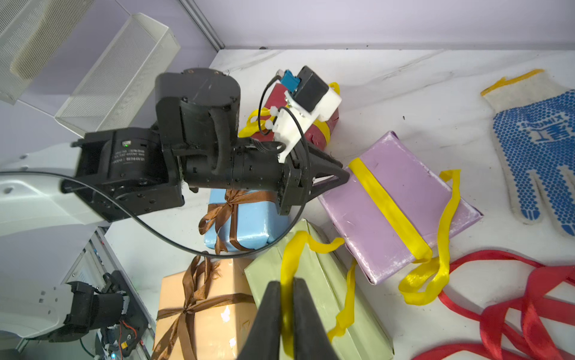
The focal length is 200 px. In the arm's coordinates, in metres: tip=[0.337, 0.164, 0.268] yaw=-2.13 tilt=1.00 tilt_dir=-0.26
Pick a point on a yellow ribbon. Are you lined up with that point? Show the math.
Yellow ribbon: at (344, 323)
Spot straight below the gripper: (285, 290)
Error right in the image ~ -0.004 m
Error up in the image ~ -0.032 m
Image right, in the arm's axes = (cos(yaw), sin(yaw)) = (cos(-2.13), sin(-2.13)) = (-0.531, -0.848)
Image up, in the arm's axes = (-sin(yaw), cos(yaw)) = (0.848, -0.531)
Move = error right * image right + error up * image up = -0.004 * (-0.531, -0.848) + (-0.032) * (0.848, -0.531) = (-0.025, 0.020) m
Target = tip + move = (0.337, 0.164) + (-0.025, 0.020) = (0.312, 0.184) m
Length of the move = sqrt((-0.025)**2 + 0.020**2) = 0.032 m
Lined up (within 0.02 m)? 0.032 >= 0.02, so no
